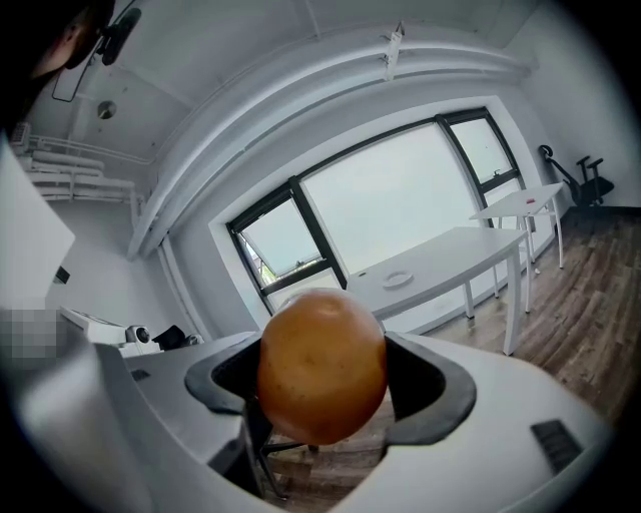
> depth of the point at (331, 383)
2.4 in from the camera.
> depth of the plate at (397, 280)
25.9 in from the camera.
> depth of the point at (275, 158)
42.6 in from the camera.
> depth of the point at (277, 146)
41.8 in from the camera.
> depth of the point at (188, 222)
54.3 in from the camera.
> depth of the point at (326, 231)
55.9 in from the camera.
